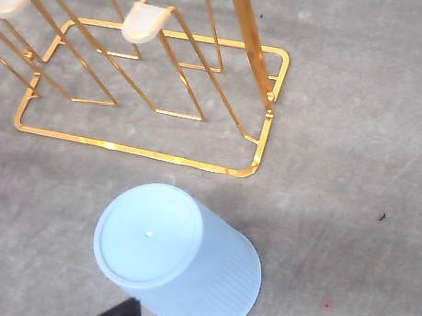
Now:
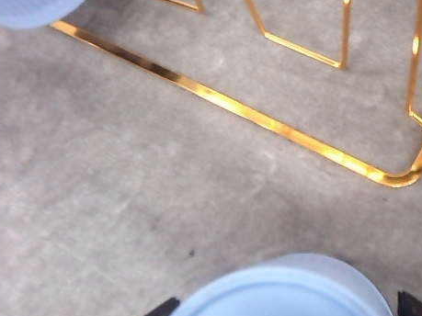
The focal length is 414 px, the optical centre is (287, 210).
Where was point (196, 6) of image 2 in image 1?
[112, 103]
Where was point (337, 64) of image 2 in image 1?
[200, 118]
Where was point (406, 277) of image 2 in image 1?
[259, 223]
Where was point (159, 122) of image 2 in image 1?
[100, 171]
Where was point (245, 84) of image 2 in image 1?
[149, 139]
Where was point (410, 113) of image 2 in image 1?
[245, 136]
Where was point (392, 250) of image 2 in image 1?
[248, 210]
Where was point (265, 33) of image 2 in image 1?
[156, 110]
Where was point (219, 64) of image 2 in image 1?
[132, 132]
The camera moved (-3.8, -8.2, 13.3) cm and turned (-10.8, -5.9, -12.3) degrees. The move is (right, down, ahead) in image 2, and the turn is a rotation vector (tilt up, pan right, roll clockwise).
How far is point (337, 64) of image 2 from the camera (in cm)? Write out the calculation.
Same point in image 1: (200, 118)
Lens distortion: small
Without the rotation = (200, 118) rotated by (10.8, 5.9, 12.3) degrees = (270, 21)
Shift in x = 270 - 337 = -67 px
Pixels from centre = 270 - 287 = -17 px
Depth = (focal length * move right - pixels from centre * move ahead) / shift = (414 * (-3.8) - (-17) * 13.3) / (-67) = (-1573.2 - (-226.1)) / (-67) = -1347.1 / (-67) = 20.1 cm
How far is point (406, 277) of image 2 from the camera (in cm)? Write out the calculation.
Same point in image 1: (259, 223)
Lens distortion: small
Without the rotation = (259, 223) rotated by (10.8, 5.9, 12.3) degrees = (308, 143)
Shift in y = 143 - 277 = -134 px
Pixels from centre = 143 - 210 = -67 px
Depth = (focal length * move down - pixels from centre * move ahead) / shift = (414 * (-8.2) - (-67) * 13.3) / (-134) = (-3394.8 - (-891.1)) / (-134) = -2503.7 / (-134) = 18.7 cm
